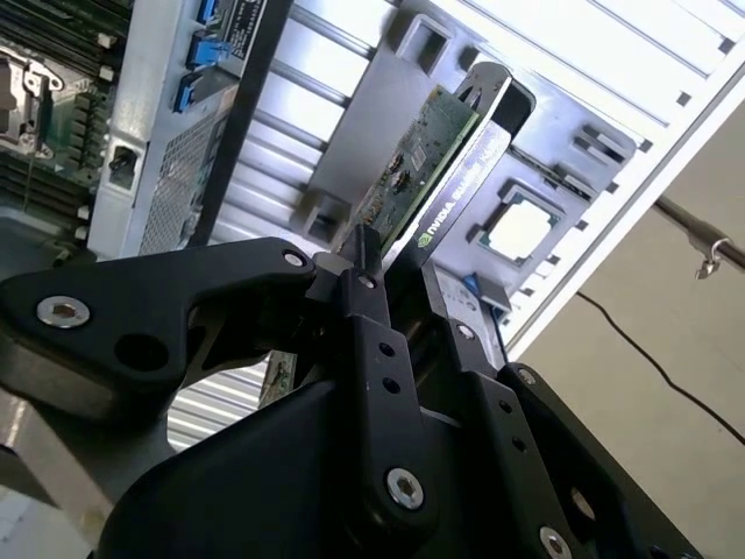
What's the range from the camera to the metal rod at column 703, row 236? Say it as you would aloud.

Fifty-two centimetres

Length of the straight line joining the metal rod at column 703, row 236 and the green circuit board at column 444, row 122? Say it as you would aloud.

Fifty-two centimetres

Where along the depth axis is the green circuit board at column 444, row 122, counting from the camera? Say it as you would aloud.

Fourteen centimetres

